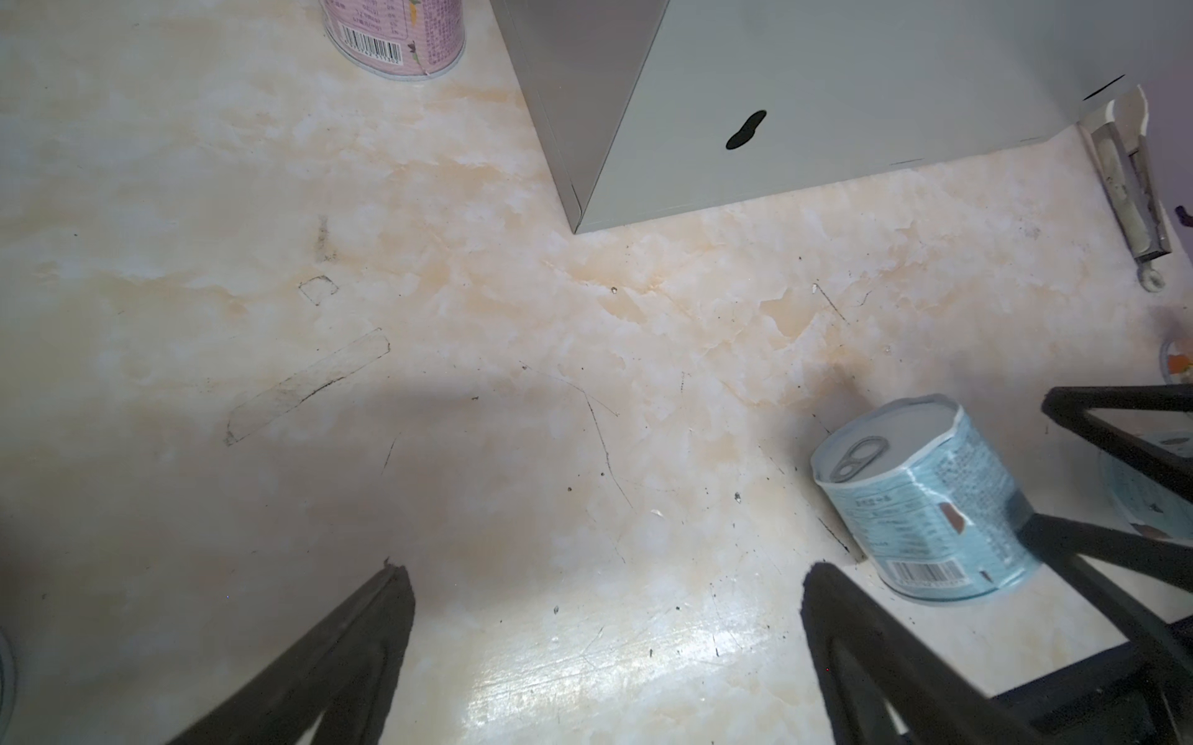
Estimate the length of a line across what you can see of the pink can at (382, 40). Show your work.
True size ≈ 6.7 cm
Edges: (332, 40), (463, 40)
Apparent size = 463 - 332 = 131 px
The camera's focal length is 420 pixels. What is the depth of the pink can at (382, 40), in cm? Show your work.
Depth = focal length · true size / apparent size = 420 · 6.7 / 131 = 21.5 cm
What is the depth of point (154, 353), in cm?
16.7
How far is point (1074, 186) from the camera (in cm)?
42.3
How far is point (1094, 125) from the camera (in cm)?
44.6
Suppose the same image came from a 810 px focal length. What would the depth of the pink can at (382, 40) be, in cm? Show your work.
Depth = focal length · true size / apparent size = 810 · 6.7 / 131 = 41.4 cm
